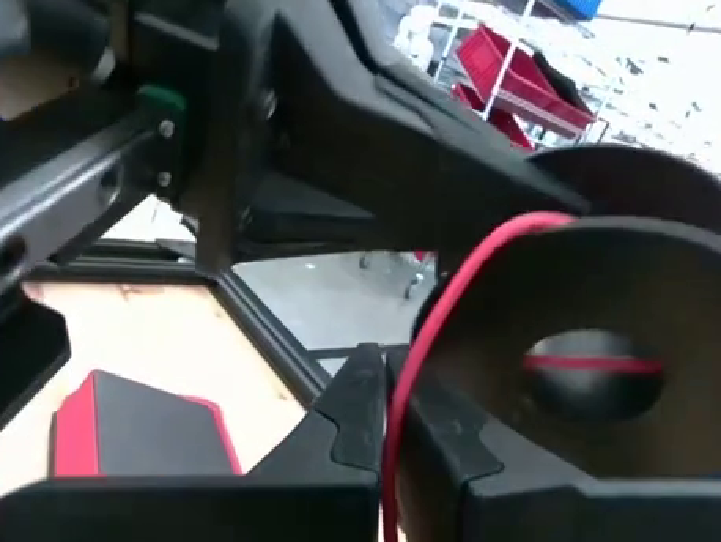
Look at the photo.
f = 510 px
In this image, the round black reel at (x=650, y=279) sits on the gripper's right.
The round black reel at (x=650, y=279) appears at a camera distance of 3.2 inches.
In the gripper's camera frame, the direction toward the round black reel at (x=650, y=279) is up.
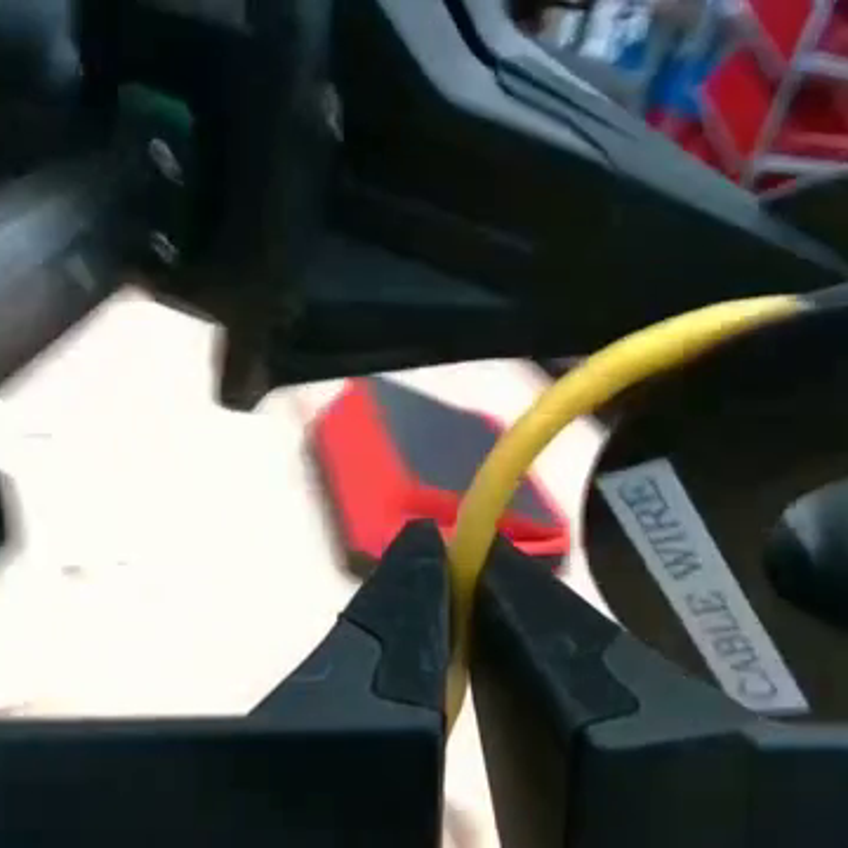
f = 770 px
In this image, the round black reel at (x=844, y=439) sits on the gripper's right.
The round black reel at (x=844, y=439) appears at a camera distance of 3.4 inches.
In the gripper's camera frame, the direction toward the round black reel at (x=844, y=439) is up.
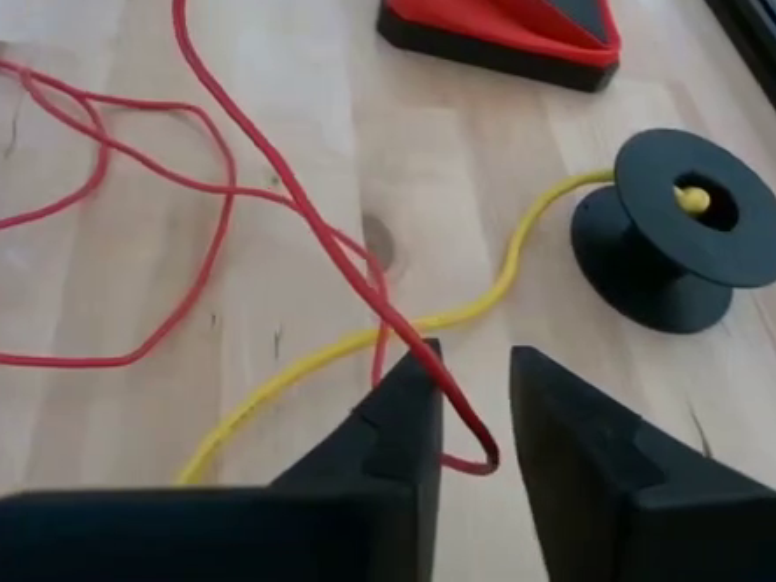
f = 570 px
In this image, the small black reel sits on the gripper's right.
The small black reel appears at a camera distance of 6.9 inches.
